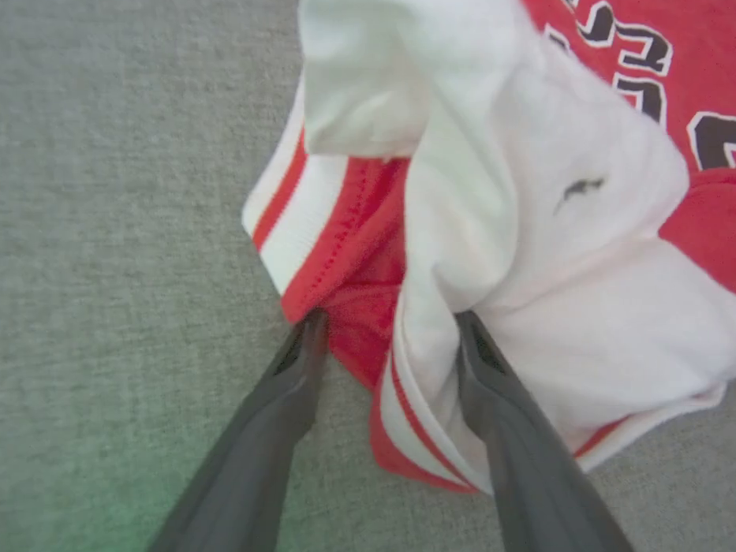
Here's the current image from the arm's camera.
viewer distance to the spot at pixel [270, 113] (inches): 4.0
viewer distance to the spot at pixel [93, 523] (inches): 3.3
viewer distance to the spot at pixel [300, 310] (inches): 3.7
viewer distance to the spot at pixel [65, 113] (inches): 3.6
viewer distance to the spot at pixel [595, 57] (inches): 5.0
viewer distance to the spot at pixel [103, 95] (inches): 3.7
